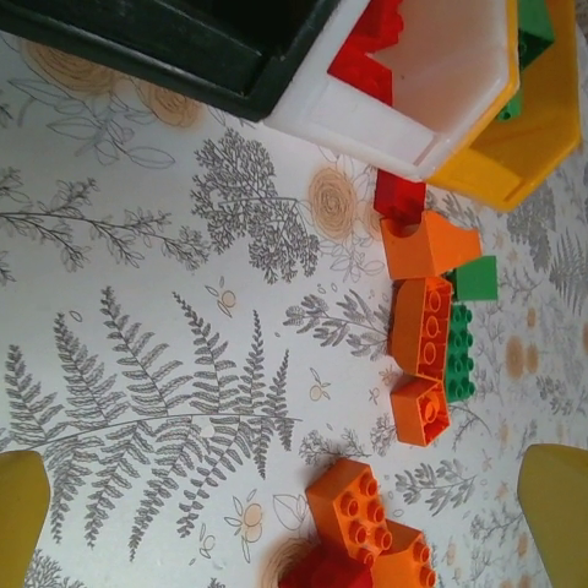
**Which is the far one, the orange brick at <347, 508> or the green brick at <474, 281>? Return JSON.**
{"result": "green brick"}

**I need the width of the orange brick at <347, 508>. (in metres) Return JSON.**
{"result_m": 0.035}

